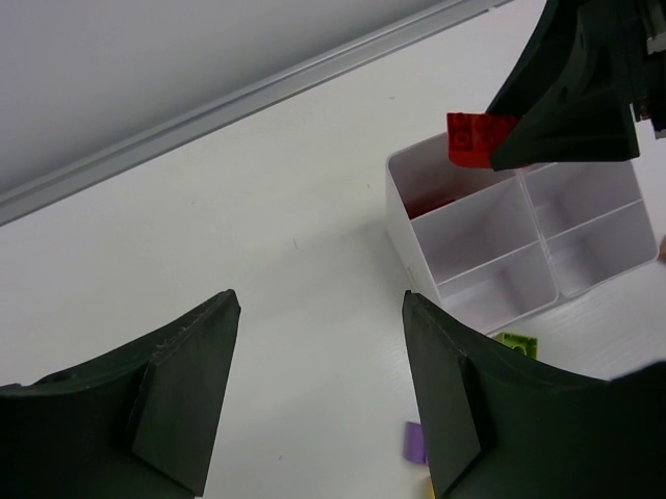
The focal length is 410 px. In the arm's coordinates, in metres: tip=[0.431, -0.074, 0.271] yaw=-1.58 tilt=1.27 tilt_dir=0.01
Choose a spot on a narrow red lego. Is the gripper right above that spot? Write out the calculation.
Narrow red lego: pixel (475, 134)
Going straight down, the gripper lands at: (353, 373)
Gap right in the picture ≈ 0.094 m
Gap up in the picture ≈ 0.134 m
Picture right, in the arm's axes = (cos(yaw), sin(yaw)) = (cos(-1.58), sin(-1.58)) = (-0.009, -1.000)
Picture up, in the arm's axes = (-sin(yaw), cos(yaw)) = (1.000, -0.009)
Move = gap right * picture right + gap up * picture up = 0.094 * (-0.009, -1.000) + 0.134 * (1.000, -0.009) = (0.133, -0.095) m
Goal = tip + move = (0.431, -0.074) + (0.133, -0.095) = (0.564, -0.169) m
Length of the move = sqrt(0.133^2 + (-0.095)^2) = 0.163 m
Lined up (within 0.02 m)? 0.163 >= 0.02, so no
